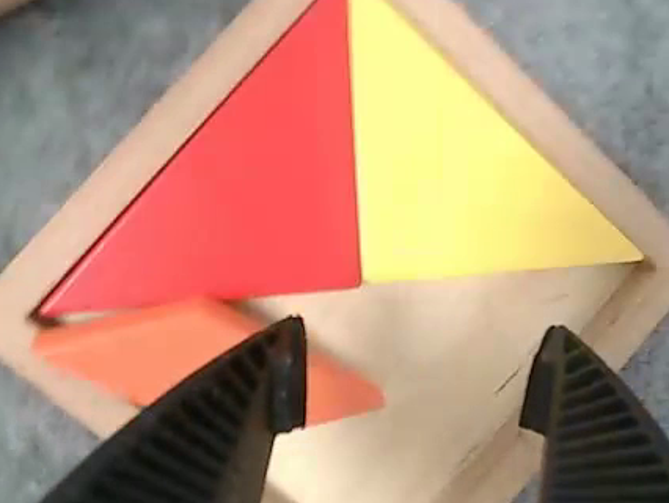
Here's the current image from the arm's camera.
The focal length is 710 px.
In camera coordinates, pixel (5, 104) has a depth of 16.0 centimetres.
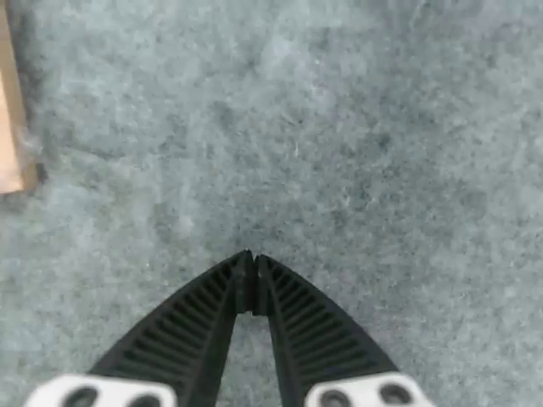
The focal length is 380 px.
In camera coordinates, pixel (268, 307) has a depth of 11.3 centimetres.
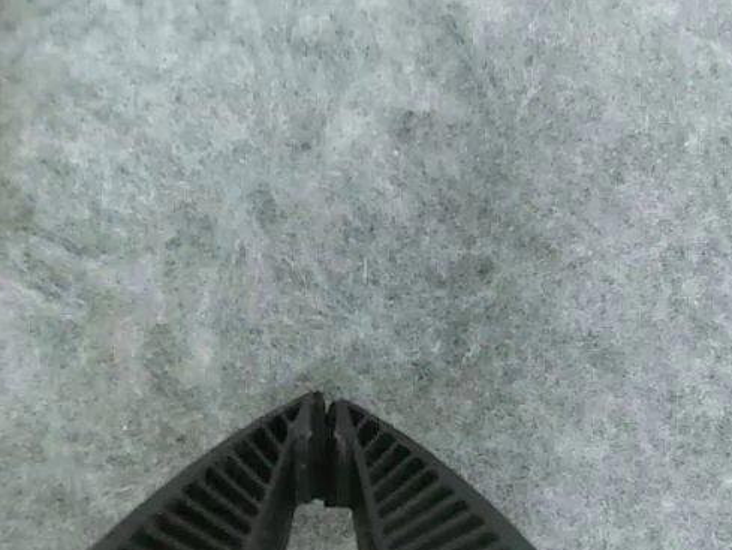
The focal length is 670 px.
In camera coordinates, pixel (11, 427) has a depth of 13.1 centimetres.
